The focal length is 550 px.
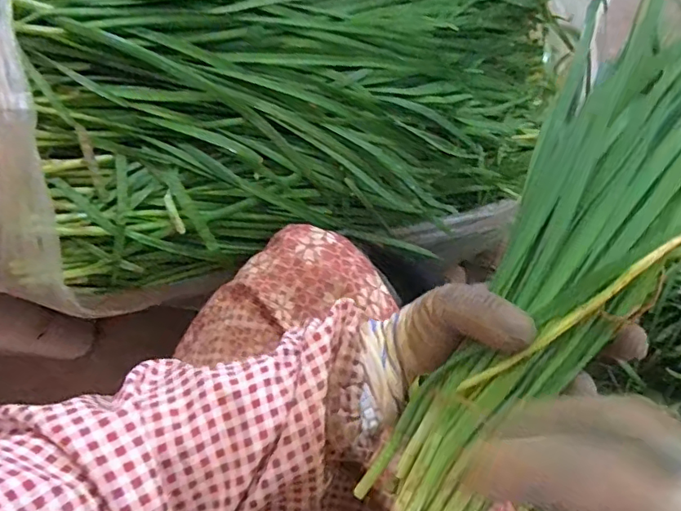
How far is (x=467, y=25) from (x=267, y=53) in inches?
7.56

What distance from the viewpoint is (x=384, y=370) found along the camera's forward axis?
325mm

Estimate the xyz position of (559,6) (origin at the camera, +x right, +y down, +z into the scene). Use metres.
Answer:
(0.210, -0.238, 0.500)

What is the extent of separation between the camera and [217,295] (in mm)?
444

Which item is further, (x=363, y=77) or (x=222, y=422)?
(x=363, y=77)

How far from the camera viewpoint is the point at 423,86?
510 mm

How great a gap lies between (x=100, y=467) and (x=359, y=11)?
418 mm

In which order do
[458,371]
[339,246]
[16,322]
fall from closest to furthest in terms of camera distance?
[458,371], [339,246], [16,322]

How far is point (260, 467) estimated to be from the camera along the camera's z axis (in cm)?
31.0

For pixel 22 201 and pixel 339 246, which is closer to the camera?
pixel 22 201

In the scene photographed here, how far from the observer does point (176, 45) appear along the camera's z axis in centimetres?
45.0

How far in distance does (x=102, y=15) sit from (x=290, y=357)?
296 millimetres

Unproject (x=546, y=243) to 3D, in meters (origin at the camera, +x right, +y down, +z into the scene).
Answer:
(0.116, -0.007, 0.296)

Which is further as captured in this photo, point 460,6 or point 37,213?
point 460,6

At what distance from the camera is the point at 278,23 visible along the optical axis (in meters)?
0.475

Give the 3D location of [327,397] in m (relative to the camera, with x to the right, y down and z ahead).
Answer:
(-0.006, 0.080, 0.312)

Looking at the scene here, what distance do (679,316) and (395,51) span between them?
50.0 centimetres

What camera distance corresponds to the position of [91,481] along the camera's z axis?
270mm

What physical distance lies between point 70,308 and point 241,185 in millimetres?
164

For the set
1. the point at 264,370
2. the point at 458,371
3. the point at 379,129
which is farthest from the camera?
the point at 379,129

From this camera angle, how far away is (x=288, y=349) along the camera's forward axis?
339 mm

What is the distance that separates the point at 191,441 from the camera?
0.301 metres

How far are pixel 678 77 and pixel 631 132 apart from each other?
0.150 ft
